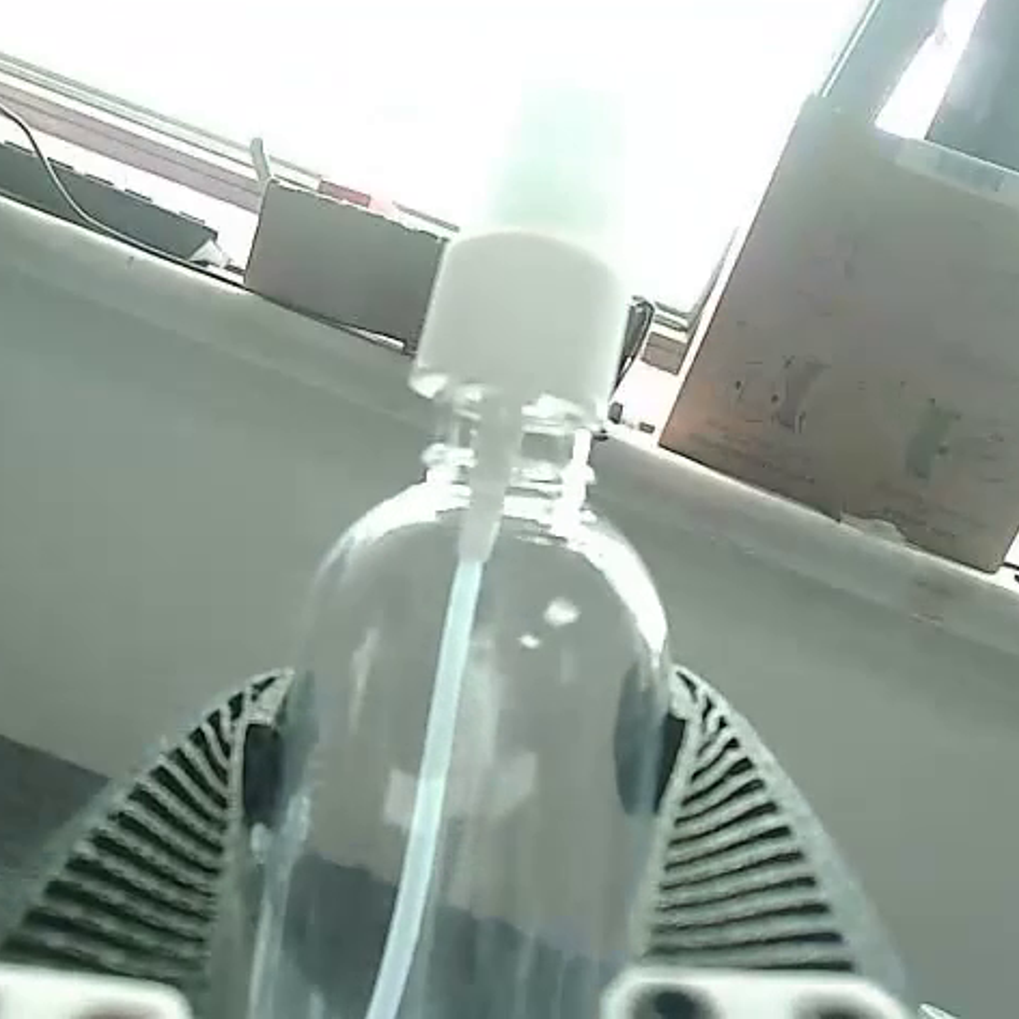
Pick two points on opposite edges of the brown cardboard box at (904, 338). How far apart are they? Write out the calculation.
Physical size ≈ 17.4 cm
Endpoints: (836, 516), (974, 160)
Apparent size = √((974 - 836)² + (516 - 160)²) = 382 px
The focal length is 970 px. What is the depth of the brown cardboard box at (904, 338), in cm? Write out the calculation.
Distance from the camera = focal length × physical size / apparent size = 970 × 17.4 / 382 = 44.2 cm
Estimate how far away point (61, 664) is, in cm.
52.5
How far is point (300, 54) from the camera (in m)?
0.637
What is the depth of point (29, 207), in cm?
48.2
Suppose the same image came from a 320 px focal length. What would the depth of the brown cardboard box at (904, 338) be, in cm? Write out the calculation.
Distance from the camera = focal length × physical size / apparent size = 320 × 17.4 / 382 = 14.6 cm
